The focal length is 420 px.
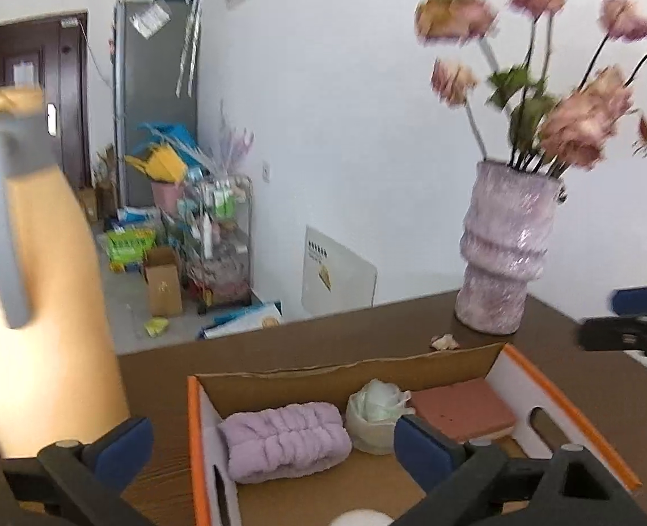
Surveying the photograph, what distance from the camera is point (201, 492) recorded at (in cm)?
22.1

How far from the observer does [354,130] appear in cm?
123.9

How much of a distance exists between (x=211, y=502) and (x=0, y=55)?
15.223 feet

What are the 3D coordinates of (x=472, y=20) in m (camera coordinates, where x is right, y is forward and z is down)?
(0.123, 0.285, -0.196)

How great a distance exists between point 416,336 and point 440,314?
0.09 m

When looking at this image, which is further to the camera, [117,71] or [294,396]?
[117,71]

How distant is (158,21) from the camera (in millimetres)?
2285

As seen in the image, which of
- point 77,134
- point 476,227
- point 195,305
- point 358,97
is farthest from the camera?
point 77,134

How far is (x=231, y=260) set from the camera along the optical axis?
203.5 centimetres

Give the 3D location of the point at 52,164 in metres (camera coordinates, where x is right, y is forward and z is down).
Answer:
(-0.189, 0.252, -0.077)

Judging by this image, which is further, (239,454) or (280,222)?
(280,222)

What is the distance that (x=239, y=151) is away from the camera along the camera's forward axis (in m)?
2.06

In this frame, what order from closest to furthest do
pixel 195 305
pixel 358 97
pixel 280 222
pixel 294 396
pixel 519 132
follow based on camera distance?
1. pixel 294 396
2. pixel 519 132
3. pixel 358 97
4. pixel 280 222
5. pixel 195 305

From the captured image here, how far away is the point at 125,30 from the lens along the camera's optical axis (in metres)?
2.21

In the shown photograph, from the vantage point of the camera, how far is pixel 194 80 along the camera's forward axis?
256.9cm

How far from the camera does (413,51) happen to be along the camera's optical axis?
97.1 cm

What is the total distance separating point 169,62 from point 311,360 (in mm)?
2617

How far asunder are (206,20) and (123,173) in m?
1.16

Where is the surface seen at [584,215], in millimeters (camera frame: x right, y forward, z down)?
(458, 640, -96)

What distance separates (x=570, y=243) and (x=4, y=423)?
2.739 ft

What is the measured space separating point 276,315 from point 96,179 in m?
3.23

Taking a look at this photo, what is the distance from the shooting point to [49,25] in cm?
306.2

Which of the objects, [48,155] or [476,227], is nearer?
[48,155]
